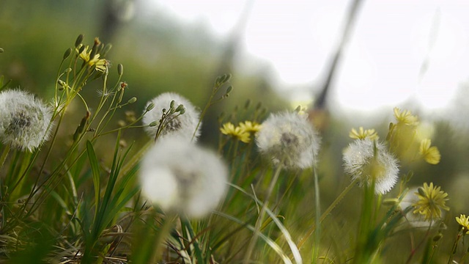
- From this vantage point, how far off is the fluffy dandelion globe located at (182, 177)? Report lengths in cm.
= 32.9
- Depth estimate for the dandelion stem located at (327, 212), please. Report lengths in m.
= 0.424
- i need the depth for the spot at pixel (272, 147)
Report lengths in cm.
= 40.9
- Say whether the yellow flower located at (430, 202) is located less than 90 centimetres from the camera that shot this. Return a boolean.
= True
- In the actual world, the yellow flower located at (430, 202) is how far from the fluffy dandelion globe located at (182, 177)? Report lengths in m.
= 0.192
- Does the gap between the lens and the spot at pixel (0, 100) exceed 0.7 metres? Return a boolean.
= False
